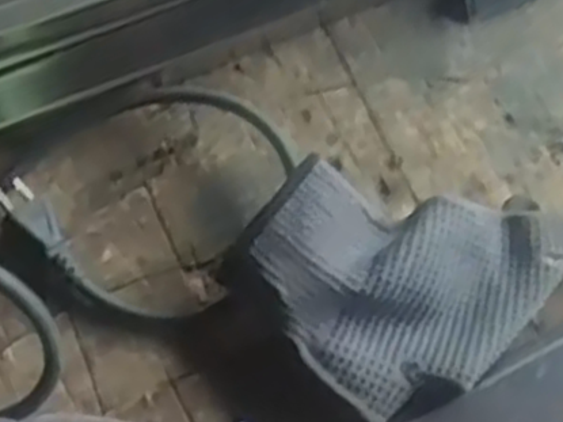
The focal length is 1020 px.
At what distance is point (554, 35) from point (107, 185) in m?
0.27

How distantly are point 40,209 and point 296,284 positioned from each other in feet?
0.46

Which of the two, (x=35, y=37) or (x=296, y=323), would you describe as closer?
(x=296, y=323)

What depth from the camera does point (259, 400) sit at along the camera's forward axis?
1.740 ft

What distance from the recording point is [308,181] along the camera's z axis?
1.671 feet

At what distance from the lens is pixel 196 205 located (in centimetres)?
55.0

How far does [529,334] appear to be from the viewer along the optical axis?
54.0 cm

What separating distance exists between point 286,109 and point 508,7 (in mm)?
142

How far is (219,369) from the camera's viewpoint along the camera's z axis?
0.53 meters

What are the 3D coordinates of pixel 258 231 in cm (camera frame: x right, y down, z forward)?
(-1.1, 1.0, 50.5)

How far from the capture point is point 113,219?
546 millimetres

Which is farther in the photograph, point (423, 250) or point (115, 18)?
point (115, 18)

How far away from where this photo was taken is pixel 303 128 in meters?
0.56

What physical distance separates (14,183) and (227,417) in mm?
164

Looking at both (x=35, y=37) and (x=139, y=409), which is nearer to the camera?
(x=139, y=409)

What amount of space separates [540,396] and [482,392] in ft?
0.10

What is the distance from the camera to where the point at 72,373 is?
0.52m

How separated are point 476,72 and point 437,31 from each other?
3.3 centimetres

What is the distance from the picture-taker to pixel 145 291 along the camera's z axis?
535 millimetres

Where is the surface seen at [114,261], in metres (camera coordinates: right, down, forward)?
(-0.088, 0.027, 0.538)

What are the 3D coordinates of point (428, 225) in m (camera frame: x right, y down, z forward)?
(0.073, 0.007, 0.505)
